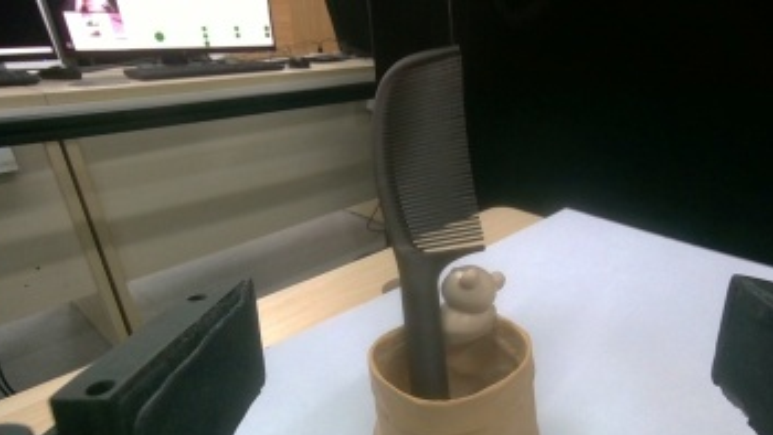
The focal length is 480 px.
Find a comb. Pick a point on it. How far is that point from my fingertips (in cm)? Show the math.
Where the fingertips would meet: pixel (480, 296), depth ≈ 11.4 cm
Comb: pixel (420, 146), depth ≈ 22.6 cm
Ahead = object depth − fingertip depth = 22.6 − 11.4 = 11.2 cm
Right of the fingertips ≈ -1.9 cm
Down from the fingertips ≈ -6.3 cm
Distance = √(ahead² + right² + down²) = √(11.2² + (-1.9)² + (-6.3)²) = 13.0 cm
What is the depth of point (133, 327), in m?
1.310
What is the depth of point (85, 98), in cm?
101.1
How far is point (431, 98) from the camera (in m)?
0.227
